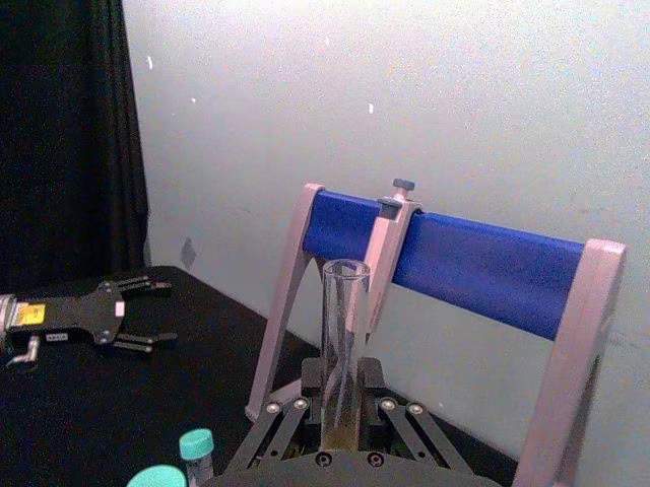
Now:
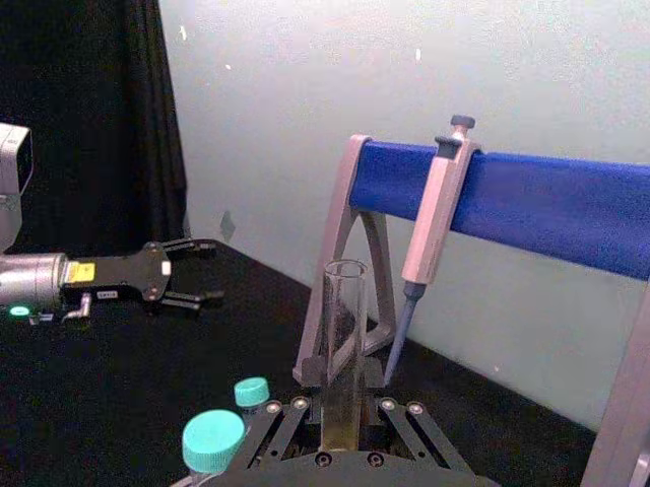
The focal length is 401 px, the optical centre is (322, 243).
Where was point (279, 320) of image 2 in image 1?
[235, 354]
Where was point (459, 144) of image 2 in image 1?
[400, 206]
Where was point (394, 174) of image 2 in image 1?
[343, 224]
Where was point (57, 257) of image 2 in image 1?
[5, 299]
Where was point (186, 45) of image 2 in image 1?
[152, 74]
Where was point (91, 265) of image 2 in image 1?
[42, 306]
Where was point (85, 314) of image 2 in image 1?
[32, 358]
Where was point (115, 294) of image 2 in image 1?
[65, 337]
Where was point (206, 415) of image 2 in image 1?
[149, 472]
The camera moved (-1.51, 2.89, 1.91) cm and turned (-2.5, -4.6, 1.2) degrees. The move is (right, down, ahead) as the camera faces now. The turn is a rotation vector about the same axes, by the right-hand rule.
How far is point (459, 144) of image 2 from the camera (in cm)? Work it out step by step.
Same point in image 1: (400, 206)
Lens distortion: small
Corrected for the turn = (400, 206) rotated by (2.5, 4.6, -1.2) degrees = (434, 185)
Parallax in y = 185 - 144 = 41 px
Pixels from centre = 185 - 243 = -58 px
Depth = (focal length × move down - pixels from centre × move ahead) / parallax = (401 × 2.89 - (-58) × 1.91) / 41 = (1158.89 - (-110.78)) / 41 = 1269.67 / 41 = 31.0 cm
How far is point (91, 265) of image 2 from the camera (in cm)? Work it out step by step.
Same point in image 1: (42, 306)
Lens distortion: small
Corrected for the turn = (42, 306) rotated by (2.5, 4.6, -1.2) degrees = (90, 291)
Parallax in y = 291 - 265 = 26 px
Pixels from centre = 291 - 243 = 48 px
Depth = (focal length × move down - pixels from centre × move ahead) / parallax = (401 × 2.89 - 48 × 1.91) / 26 = (1158.89 - 91.68) / 26 = 1067.21 / 26 = 41.0 cm
